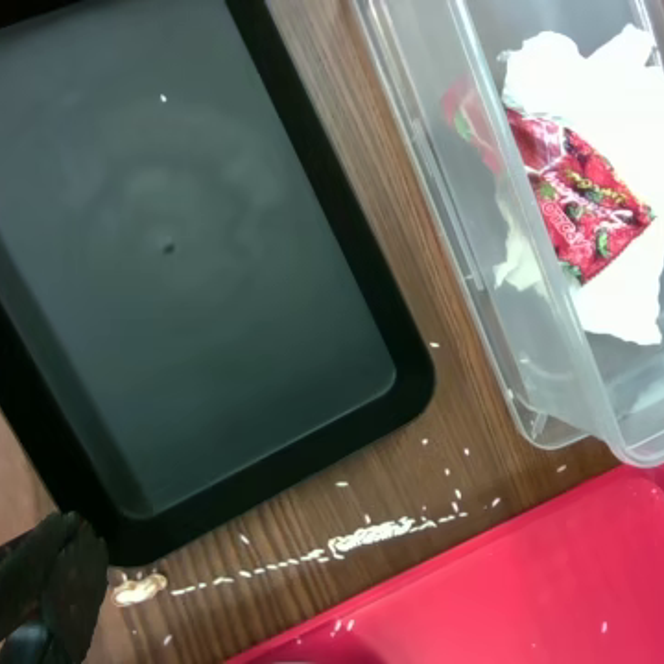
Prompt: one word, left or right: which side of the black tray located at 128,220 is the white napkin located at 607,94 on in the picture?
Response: right

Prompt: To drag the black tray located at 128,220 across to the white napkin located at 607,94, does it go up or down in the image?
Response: up

